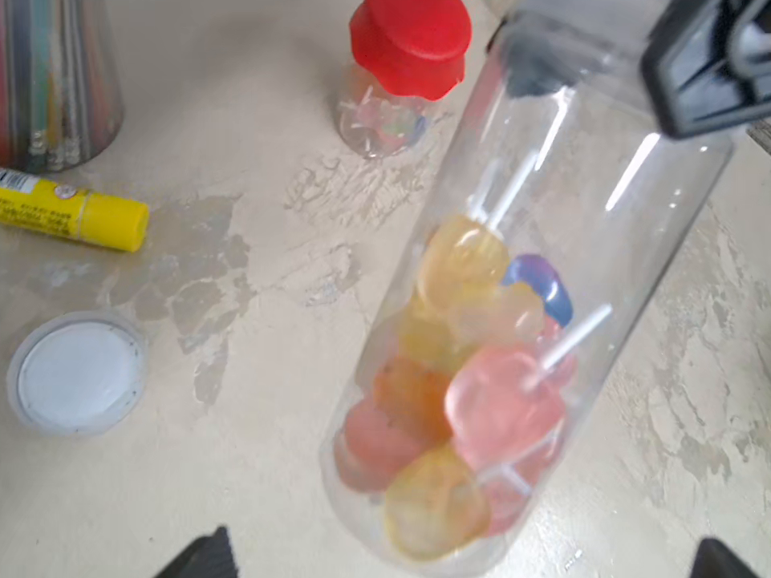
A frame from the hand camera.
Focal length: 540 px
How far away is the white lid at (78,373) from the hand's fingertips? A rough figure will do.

I'd put it at 24 centimeters.

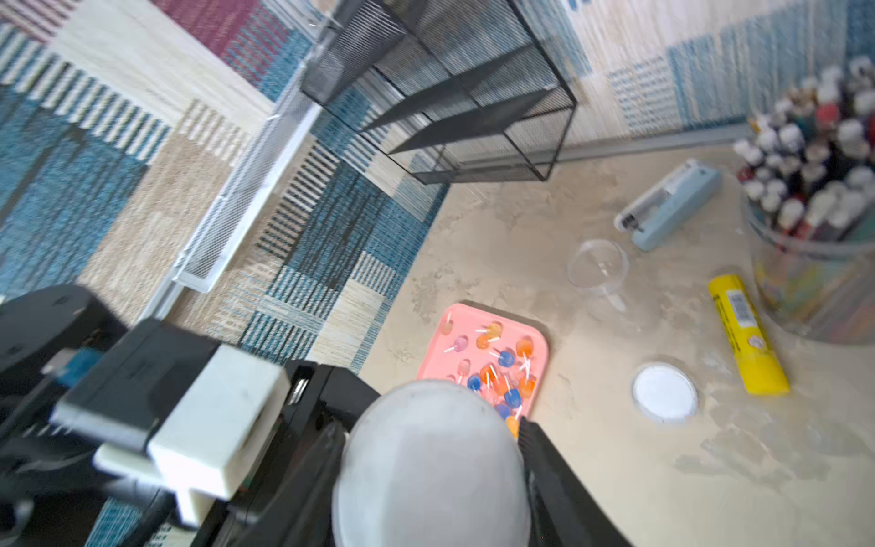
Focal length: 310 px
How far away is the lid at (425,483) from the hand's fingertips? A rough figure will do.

I'd put it at 2 centimeters.

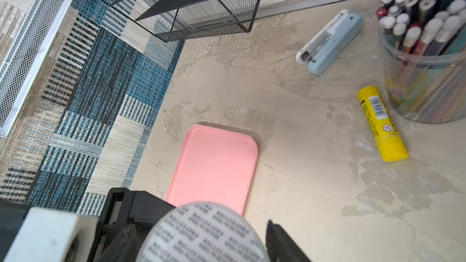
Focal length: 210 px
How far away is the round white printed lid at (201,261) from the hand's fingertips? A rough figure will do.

I'd put it at 3 centimeters.

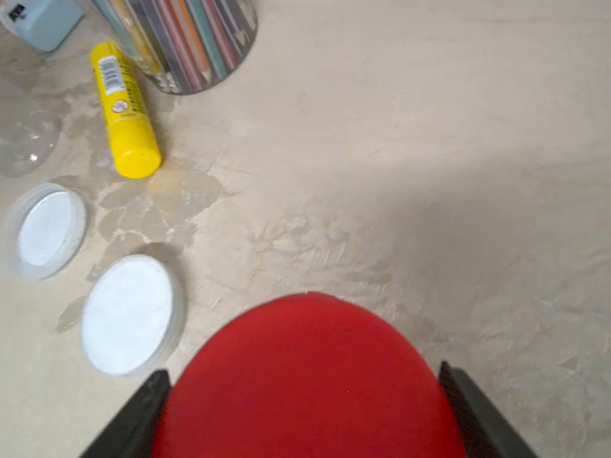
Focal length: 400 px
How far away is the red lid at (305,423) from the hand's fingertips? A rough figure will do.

I'd put it at 2 centimeters.

